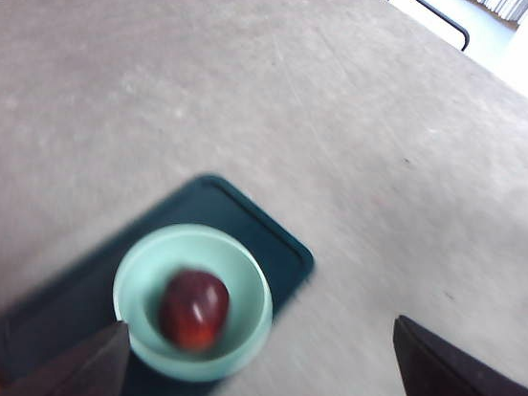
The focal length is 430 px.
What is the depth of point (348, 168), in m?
0.56
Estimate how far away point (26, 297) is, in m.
0.36
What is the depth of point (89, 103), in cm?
50.3
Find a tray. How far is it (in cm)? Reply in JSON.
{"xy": [266, 236], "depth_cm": 46.2}
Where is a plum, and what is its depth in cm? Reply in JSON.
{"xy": [194, 308], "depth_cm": 35.1}
